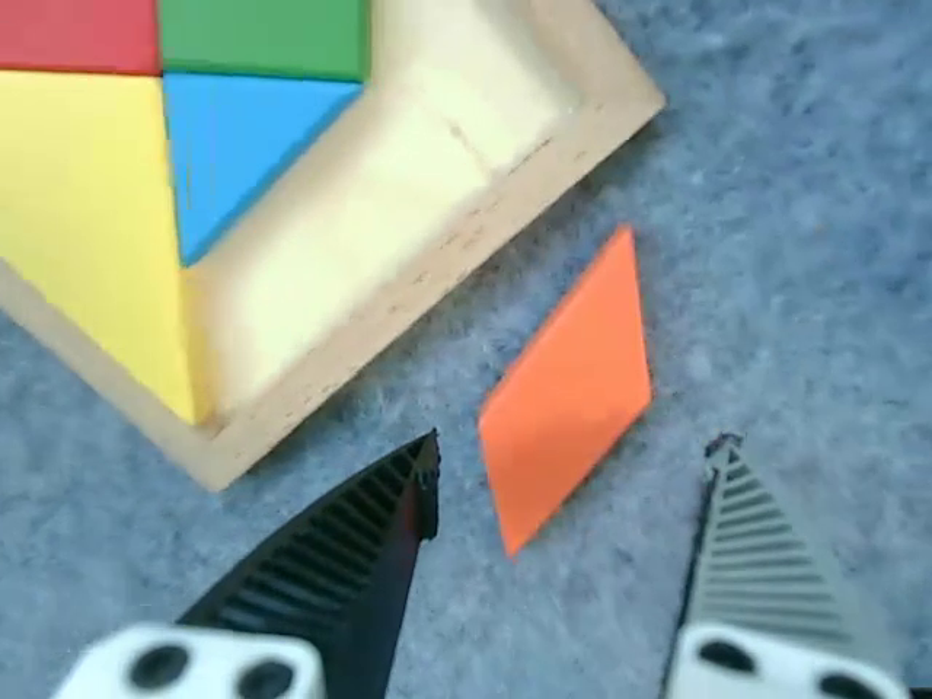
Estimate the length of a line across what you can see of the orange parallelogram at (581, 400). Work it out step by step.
Real span ≈ 2.7 cm
Opposite edges: (521, 354), (624, 433)
Span in pixels = √((624 - 521)² + (433 - 354)²) = 130 px
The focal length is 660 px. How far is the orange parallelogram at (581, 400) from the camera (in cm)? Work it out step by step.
Depth = focal length × real span / span in pixels = 660 × 2.7 / 130 = 13.7 cm
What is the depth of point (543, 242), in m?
0.133
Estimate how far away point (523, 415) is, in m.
0.137
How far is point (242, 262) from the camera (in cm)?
13.6
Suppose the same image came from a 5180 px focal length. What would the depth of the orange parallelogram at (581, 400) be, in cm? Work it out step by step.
Depth = focal length × real span / span in pixels = 5180 × 2.7 / 130 = 107.6 cm
